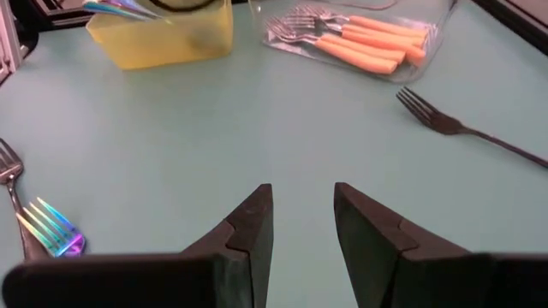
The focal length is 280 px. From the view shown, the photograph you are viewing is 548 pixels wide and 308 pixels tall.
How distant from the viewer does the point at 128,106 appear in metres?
0.35

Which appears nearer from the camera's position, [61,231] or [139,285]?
[139,285]

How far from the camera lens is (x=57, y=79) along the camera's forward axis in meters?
0.40

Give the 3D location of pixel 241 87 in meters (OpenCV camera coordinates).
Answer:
(-0.039, -0.081, 0.346)

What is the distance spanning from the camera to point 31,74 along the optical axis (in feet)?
1.39

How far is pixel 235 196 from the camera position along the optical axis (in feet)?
0.81

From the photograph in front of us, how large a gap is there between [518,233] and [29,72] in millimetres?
628

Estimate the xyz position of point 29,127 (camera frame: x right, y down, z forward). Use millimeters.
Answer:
(-301, -30, 340)

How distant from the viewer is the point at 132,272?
0.03m

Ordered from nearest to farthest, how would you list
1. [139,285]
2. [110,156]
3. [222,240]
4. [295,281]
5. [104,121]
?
1. [139,285]
2. [222,240]
3. [295,281]
4. [110,156]
5. [104,121]

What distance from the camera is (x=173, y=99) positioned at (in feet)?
1.14

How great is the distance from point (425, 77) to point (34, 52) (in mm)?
604

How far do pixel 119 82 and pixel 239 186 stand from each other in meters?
0.26

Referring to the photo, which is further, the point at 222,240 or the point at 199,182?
the point at 199,182

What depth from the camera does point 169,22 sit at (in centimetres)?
34.4

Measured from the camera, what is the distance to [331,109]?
0.993 ft

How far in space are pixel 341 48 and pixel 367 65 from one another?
4.5cm
